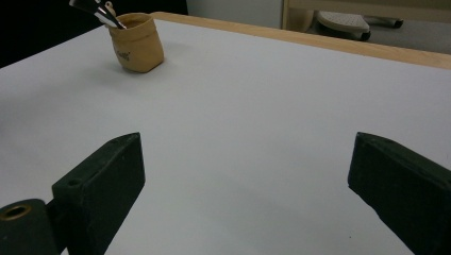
How wide should I open the fingers to get around the cup seen at (136, 45)?
a. 14.1 centimetres
b. 7.6 centimetres
b. 7.6 centimetres

How far is the cup seen at (136, 45) from where the picture was taken?
a. 16.8 centimetres
b. 7.7 centimetres
c. 36.8 centimetres
c. 36.8 centimetres

